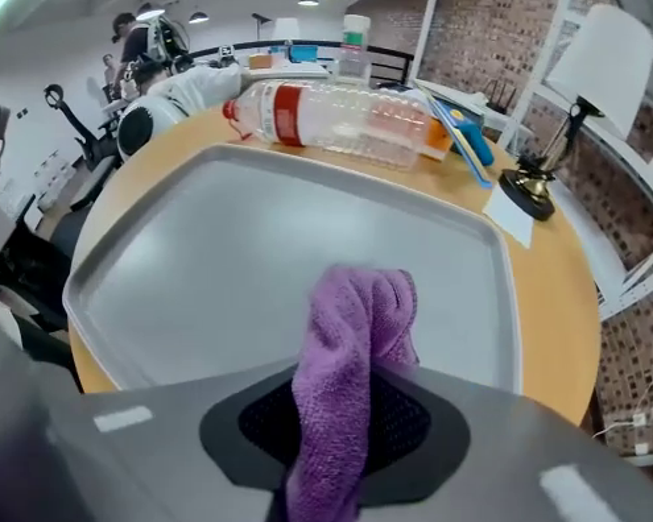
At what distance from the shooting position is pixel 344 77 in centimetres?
25.5

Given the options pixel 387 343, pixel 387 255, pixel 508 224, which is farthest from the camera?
pixel 508 224

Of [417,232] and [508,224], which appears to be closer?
[417,232]

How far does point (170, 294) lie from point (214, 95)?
99.7 centimetres

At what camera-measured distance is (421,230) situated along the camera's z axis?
188 mm

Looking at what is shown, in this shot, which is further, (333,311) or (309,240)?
(309,240)

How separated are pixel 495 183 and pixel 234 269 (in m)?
0.44

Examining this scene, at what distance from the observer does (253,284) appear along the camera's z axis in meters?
0.15

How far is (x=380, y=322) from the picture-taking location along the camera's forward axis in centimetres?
10.0

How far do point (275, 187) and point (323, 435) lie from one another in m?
0.22

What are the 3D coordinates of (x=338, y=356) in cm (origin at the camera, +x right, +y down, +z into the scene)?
(0.5, 4.1, 8.0)

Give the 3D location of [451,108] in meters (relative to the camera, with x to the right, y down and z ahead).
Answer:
(0.216, -0.272, 0.260)

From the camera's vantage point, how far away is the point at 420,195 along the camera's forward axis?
0.629 ft

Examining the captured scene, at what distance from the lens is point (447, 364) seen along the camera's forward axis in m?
0.12

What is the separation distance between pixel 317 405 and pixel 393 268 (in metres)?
0.12

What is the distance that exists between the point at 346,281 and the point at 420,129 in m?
0.25

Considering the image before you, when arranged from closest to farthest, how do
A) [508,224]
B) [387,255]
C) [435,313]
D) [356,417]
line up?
[356,417] < [435,313] < [387,255] < [508,224]

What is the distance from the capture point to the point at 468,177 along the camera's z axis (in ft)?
0.94

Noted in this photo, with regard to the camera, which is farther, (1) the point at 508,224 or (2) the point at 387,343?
(1) the point at 508,224

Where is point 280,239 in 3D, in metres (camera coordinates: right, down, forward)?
(-0.040, -0.019, 0.172)

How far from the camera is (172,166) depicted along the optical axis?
271 mm

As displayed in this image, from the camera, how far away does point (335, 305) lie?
3.80 inches

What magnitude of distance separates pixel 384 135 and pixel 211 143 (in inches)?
11.99
